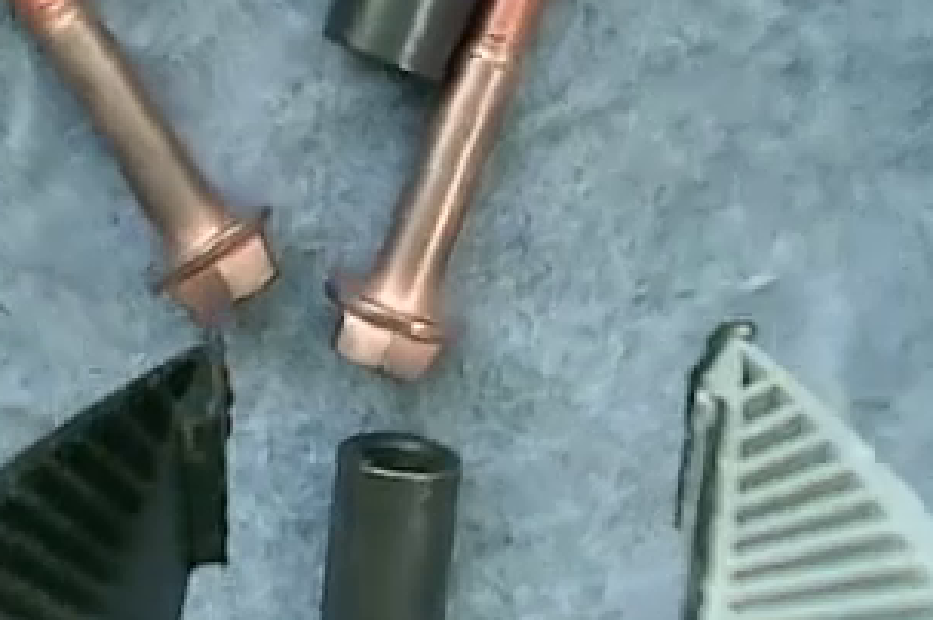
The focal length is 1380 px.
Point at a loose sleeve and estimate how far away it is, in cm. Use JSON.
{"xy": [394, 566], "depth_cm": 18.9}
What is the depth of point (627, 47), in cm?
19.3
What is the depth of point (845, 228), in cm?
19.3
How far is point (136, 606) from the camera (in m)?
0.10
